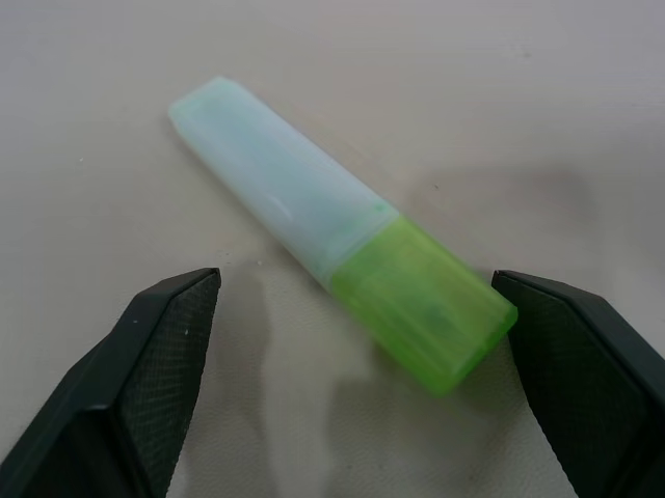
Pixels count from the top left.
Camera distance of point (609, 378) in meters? Around 0.062 m.
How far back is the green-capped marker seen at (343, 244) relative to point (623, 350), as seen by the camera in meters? Depth difference is 0.030 m.
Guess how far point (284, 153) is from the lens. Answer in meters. Roughly 0.107 m from the viewpoint.
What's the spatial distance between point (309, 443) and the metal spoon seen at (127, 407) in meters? I can't spot any metal spoon.
